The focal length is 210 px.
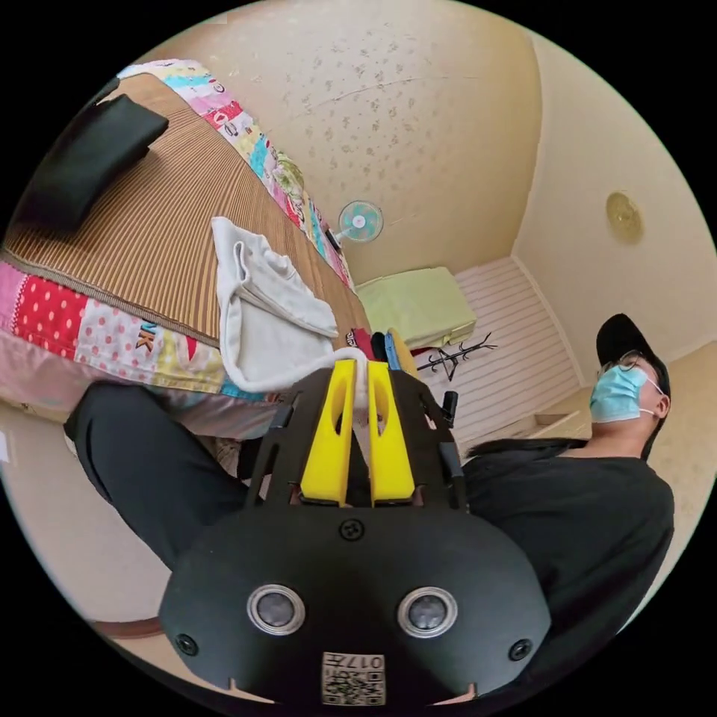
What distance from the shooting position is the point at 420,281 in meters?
2.635

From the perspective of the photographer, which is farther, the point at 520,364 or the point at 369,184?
the point at 520,364

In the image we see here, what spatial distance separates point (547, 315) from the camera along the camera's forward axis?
8.305 feet

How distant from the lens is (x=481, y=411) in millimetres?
2588

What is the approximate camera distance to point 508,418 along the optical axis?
247.3 cm

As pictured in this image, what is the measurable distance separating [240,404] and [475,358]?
2986 mm

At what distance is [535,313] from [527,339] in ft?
1.608

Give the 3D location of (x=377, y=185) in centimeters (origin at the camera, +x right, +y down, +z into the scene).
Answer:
(13.4, -163.9, 149.5)

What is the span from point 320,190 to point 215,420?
1916mm

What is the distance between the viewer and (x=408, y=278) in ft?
8.702

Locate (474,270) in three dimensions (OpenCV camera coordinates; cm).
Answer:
(180.7, -154.0, 291.9)

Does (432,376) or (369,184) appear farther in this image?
(432,376)

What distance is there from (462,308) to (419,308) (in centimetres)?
59.6

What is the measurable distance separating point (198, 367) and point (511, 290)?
381.7 centimetres

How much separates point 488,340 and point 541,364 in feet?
3.095

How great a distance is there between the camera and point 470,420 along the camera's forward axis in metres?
2.599

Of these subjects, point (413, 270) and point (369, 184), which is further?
point (413, 270)

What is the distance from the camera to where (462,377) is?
2718mm

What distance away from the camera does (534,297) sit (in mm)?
2627

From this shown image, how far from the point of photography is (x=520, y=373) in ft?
8.309

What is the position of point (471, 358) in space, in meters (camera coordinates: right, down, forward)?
(1.530, -0.103, 2.729)
